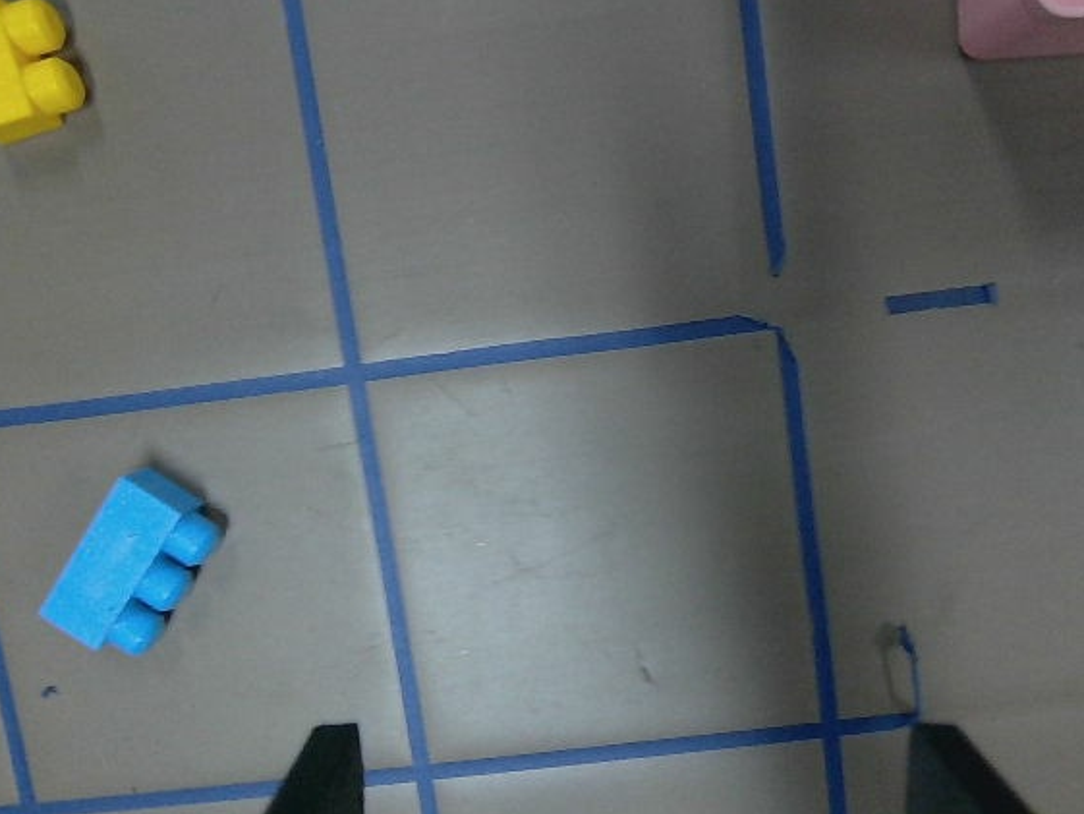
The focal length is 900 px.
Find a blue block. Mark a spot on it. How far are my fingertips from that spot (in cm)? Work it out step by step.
Where the fingertips would meet: at (640, 739), depth ≈ 16.0 cm
Blue block: at (126, 577), depth ≈ 48.5 cm
Ahead = object depth − fingertip depth = 48.5 − 16.0 = 32.5 cm
Right of the fingertips ≈ -25.3 cm
Down from the fingertips ≈ 2.9 cm
Total distance = √(ahead² + right² + down²) = √(32.5² + (-25.3)² + 2.9²) = 41.3 cm
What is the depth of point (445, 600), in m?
0.514
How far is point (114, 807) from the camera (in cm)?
53.5
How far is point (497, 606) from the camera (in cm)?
51.4
